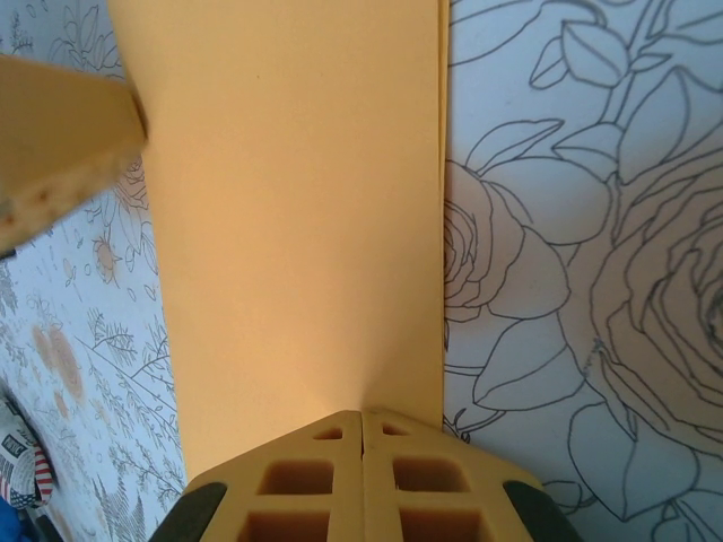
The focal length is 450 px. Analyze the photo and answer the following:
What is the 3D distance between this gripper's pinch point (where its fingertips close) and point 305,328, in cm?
2.5

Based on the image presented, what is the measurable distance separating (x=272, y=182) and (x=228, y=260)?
2.8cm

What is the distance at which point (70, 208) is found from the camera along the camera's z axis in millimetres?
135

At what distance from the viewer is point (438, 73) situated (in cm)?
6.3

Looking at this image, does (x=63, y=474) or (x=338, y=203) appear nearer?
(x=338, y=203)

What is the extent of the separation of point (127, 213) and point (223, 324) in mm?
56

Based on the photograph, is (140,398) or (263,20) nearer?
(263,20)

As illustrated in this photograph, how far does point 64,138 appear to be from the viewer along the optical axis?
103 millimetres

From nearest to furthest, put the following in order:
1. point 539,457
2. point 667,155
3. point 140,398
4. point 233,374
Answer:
point 667,155 → point 539,457 → point 233,374 → point 140,398

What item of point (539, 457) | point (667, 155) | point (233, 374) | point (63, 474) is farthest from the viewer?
point (63, 474)

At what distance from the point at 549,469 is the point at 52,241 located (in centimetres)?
22.2

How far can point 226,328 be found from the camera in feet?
0.390

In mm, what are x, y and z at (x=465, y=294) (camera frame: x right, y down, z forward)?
(16, 4, 70)

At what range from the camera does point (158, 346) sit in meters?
0.154

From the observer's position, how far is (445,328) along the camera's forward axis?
0.074m

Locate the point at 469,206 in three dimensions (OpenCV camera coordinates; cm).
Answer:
(1.6, -0.9, 6.6)

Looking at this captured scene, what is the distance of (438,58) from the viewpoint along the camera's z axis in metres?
0.062

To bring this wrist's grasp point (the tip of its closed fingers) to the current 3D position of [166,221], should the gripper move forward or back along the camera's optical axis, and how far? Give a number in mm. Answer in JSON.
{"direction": "forward", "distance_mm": 31}

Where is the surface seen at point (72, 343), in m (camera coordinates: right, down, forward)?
(-0.148, 0.038, 0.225)

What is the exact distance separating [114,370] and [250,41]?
0.165m

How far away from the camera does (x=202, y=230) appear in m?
0.113

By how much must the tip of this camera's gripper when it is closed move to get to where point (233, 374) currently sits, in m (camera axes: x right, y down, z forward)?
(-0.036, -0.005, 0.030)

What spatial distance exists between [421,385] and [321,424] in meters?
0.020

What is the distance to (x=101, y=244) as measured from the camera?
6.49 inches

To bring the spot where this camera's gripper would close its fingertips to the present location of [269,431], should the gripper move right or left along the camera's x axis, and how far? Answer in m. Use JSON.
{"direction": "left", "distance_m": 0.026}

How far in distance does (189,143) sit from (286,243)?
3.8 cm

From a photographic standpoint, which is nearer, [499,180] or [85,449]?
[499,180]
